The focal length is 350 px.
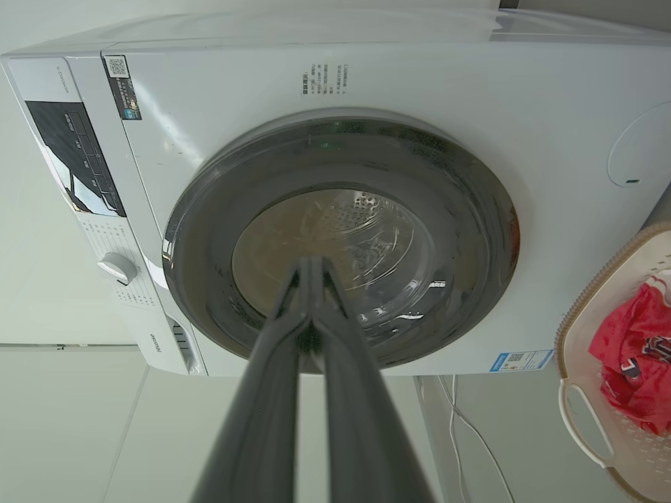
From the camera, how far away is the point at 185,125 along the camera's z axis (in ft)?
1.227

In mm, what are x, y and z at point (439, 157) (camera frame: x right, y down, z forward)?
(109, -100, 379)

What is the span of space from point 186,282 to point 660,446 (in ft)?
2.161

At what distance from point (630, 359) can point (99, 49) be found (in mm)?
709

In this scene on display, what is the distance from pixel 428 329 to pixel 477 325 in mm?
105

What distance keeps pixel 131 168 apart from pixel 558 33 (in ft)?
1.664

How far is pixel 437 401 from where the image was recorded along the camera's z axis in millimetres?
1457

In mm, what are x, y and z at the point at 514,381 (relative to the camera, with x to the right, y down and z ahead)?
(458, 334, 929)

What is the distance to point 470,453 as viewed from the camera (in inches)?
46.76

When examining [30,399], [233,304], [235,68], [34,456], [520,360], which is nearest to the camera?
[235,68]

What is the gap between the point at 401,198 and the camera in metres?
0.430

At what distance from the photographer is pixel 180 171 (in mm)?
408

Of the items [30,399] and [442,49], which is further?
[30,399]

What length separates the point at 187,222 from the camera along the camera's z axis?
39.9 cm

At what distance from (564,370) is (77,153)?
0.729 m

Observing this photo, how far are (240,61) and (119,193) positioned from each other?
236mm

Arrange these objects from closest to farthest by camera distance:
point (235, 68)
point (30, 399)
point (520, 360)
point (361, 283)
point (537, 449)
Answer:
point (235, 68) < point (361, 283) < point (520, 360) < point (537, 449) < point (30, 399)

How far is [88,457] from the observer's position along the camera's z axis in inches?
46.76

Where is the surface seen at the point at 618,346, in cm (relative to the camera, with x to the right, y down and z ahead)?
(35.3, 11.8, 45.3)

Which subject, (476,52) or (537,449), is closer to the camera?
(476,52)

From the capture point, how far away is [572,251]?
0.549 meters

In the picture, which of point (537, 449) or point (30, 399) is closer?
point (537, 449)

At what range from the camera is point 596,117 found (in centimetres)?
41.4
